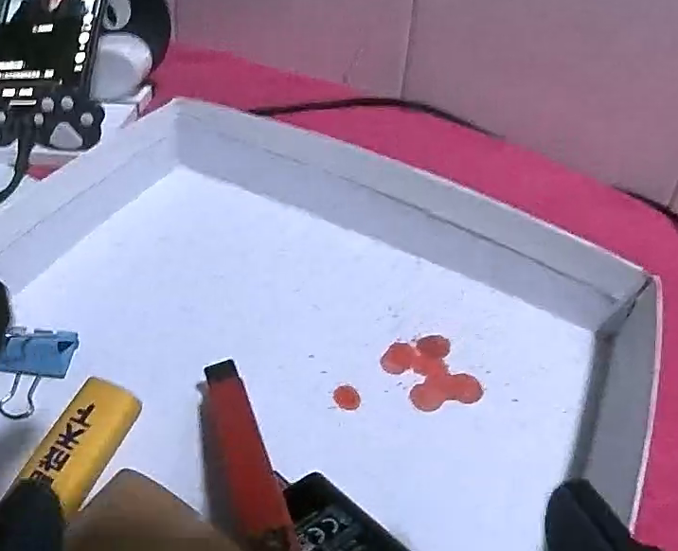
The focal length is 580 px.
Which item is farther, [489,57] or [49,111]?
[489,57]

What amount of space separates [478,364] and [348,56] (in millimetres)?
252

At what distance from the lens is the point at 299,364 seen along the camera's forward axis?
221 millimetres

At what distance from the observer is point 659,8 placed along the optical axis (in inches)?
10.78

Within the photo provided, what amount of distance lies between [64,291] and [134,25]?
0.199 meters

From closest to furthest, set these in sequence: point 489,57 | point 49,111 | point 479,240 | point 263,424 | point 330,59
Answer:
point 263,424 < point 479,240 < point 49,111 < point 489,57 < point 330,59

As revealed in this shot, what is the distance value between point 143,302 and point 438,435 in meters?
0.132

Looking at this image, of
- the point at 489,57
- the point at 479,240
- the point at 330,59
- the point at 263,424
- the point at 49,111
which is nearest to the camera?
the point at 263,424

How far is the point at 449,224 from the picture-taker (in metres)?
0.260

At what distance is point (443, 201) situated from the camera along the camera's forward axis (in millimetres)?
258

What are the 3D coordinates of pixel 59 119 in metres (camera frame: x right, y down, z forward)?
(-0.154, -0.089, 0.291)

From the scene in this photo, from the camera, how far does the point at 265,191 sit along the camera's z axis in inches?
11.62

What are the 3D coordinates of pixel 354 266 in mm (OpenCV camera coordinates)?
(7, -4, 266)

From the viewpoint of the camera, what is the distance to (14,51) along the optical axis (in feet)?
0.956

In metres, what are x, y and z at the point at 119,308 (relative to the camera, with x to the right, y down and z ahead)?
(-0.092, 0.013, 0.233)

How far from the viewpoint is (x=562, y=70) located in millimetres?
326

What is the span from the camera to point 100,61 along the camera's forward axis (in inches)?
12.87

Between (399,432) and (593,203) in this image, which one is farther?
(593,203)

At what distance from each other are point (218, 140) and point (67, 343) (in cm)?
13.5

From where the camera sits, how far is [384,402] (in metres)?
0.211

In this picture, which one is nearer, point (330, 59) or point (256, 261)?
point (256, 261)

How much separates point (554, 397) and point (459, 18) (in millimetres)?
241

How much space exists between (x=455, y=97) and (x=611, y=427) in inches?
9.86
